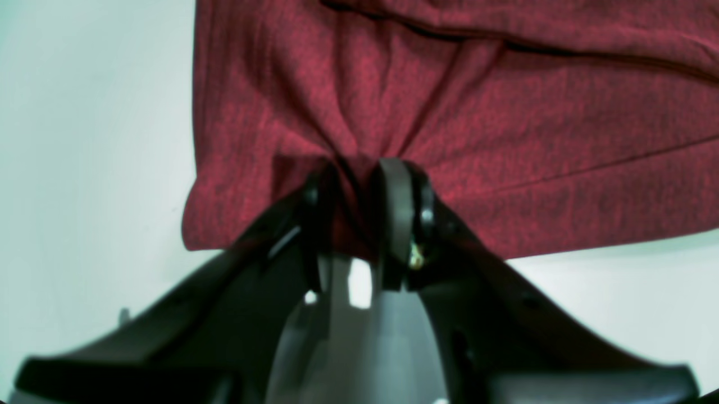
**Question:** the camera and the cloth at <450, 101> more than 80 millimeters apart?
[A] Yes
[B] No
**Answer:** A

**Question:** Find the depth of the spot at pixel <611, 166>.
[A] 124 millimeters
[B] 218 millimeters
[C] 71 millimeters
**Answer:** A

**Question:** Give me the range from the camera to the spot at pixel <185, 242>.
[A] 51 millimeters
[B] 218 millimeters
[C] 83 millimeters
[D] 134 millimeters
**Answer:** D

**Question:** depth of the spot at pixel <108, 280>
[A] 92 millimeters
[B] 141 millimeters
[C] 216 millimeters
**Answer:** B

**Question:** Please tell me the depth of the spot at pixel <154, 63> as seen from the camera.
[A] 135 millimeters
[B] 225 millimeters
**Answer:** A

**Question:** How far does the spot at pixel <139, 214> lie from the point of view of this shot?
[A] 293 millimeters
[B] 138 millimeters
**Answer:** B

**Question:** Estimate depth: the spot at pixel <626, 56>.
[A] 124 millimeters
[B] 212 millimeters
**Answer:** A

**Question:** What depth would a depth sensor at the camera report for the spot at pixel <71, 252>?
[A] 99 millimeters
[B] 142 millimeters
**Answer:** B

